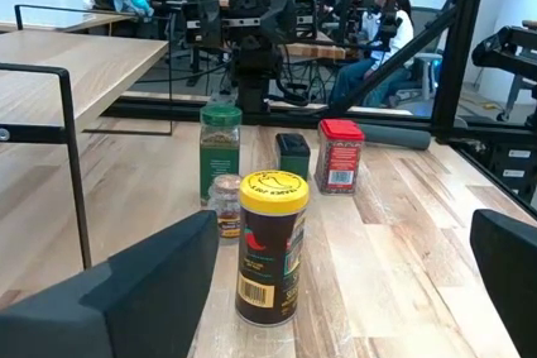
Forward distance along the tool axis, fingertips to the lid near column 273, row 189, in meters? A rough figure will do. Roughly 0.16 meters ahead of the tips.
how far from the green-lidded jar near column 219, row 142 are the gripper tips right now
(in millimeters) Approximately 351 millimeters.
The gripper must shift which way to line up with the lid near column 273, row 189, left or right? I'm going with left.
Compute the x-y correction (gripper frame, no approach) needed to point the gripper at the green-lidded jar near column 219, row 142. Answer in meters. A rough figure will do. It's 0.11 meters to the left and 0.08 meters down in the gripper's frame.
